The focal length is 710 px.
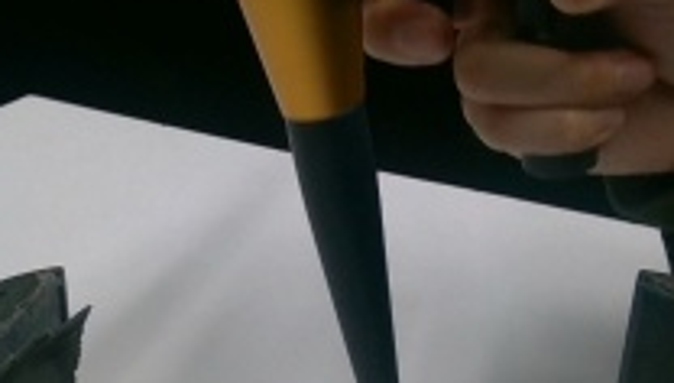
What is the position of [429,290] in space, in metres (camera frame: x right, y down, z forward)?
(0.050, 0.055, 0.390)

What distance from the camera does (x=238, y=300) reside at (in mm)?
357

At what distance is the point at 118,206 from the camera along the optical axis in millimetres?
429

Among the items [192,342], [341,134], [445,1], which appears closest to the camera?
[341,134]

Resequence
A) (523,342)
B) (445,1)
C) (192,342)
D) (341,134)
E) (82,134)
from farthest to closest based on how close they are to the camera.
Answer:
(82,134), (523,342), (192,342), (445,1), (341,134)

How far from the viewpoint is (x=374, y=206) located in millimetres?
156

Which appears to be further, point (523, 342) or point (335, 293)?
point (523, 342)

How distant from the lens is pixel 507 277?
41.4 centimetres

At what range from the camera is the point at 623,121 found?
22.1cm

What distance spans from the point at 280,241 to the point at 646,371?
0.326m

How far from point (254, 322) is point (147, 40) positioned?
31.18 inches

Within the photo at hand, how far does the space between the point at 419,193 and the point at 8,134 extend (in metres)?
0.301

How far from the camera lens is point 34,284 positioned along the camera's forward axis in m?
0.092

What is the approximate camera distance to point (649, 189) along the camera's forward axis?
252 millimetres

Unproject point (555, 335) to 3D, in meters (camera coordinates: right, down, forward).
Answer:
(0.112, 0.075, 0.365)

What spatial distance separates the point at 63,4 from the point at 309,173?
1180mm

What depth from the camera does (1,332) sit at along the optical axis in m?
0.079

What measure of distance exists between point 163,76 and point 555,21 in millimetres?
881

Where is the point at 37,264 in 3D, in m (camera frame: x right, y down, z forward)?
(-0.158, 0.038, 0.359)

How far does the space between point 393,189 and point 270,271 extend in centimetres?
14.7

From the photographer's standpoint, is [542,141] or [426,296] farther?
[426,296]

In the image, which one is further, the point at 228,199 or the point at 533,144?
the point at 228,199

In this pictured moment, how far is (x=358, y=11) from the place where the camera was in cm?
13.8
